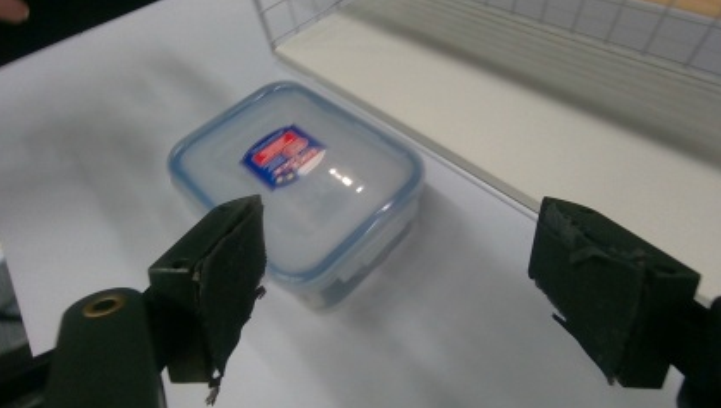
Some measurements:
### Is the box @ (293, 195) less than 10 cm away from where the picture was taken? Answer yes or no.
No

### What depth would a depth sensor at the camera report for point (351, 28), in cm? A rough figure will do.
Approx. 33 cm

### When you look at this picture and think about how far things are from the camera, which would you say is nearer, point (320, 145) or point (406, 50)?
Point (320, 145)

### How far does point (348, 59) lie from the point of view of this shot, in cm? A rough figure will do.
Approx. 30 cm

